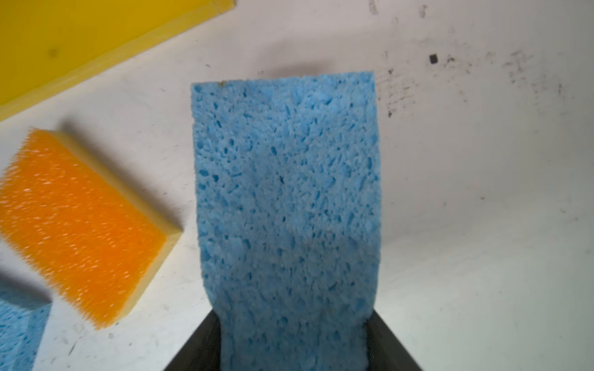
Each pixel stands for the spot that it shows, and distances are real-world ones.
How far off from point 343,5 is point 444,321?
19.8 cm

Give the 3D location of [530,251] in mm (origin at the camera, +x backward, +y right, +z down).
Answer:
(-139, 139, 37)

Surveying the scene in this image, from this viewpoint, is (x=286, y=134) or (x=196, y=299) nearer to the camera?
(x=286, y=134)

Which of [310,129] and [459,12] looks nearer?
[310,129]

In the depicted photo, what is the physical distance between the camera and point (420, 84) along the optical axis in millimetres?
146

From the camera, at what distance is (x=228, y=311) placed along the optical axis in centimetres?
8.5

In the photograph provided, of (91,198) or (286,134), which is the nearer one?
(286,134)

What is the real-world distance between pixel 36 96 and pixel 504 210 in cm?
32.5

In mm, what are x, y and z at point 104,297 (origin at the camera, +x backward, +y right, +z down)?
(-142, -120, 65)

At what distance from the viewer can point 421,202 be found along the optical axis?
0.475 ft

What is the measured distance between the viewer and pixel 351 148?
86mm

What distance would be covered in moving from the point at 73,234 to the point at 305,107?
0.553 feet

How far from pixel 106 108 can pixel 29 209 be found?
7.9 cm

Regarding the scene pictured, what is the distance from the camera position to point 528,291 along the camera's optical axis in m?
0.138

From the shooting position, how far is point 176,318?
0.158m

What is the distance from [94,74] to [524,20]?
28.8 centimetres

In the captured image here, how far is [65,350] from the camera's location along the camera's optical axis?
0.540 ft

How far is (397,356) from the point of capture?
0.220 ft

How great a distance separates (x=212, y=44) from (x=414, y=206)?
169 millimetres

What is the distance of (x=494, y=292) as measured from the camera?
5.51 inches

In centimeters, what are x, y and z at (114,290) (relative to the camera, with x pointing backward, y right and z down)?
(-14.2, -11.4, 6.2)
